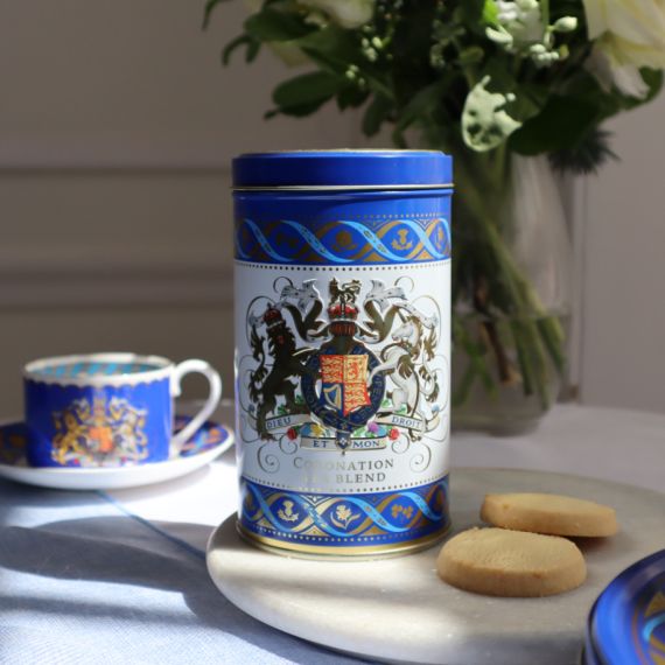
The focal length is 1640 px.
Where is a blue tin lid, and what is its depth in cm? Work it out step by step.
Position in the image: (343, 169)
Opposite edges: (233, 169), (450, 169)
Size in pixels = 450 - 233 = 217 px
Real size ≈ 8.3 cm
Distance = focal length × real size / size in pixels = 1640 × 8.3 / 217 = 62.7 cm
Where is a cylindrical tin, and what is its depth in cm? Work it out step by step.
Position in the image: (342, 350)
Opposite edges: (342, 151), (342, 553)
Size in pixels = 553 - 151 = 402 px
Real size ≈ 15.7 cm
Distance = focal length × real size / size in pixels = 1640 × 15.7 / 402 = 64.0 cm
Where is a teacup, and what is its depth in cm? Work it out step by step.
Position in the image: (107, 410)
Opposite edges: (26, 417), (219, 398)
Size in pixels = √((219 - 26)² + (417 - 398)²) = 194 px
Real size ≈ 9.6 cm
Distance = focal length × real size / size in pixels = 1640 × 9.6 / 194 = 81.2 cm
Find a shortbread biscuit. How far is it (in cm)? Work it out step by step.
Position in the image: (511, 564)
Opposite edges: (438, 559), (586, 567)
Size in pixels = √((586 - 438)² + (567 - 559)²) = 148 px
Real size ≈ 5.5 cm
Distance = focal length × real size / size in pixels = 1640 × 5.5 / 148 = 60.9 cm
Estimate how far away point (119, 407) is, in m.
0.80
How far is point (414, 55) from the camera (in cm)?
88.0
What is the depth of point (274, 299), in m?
0.64
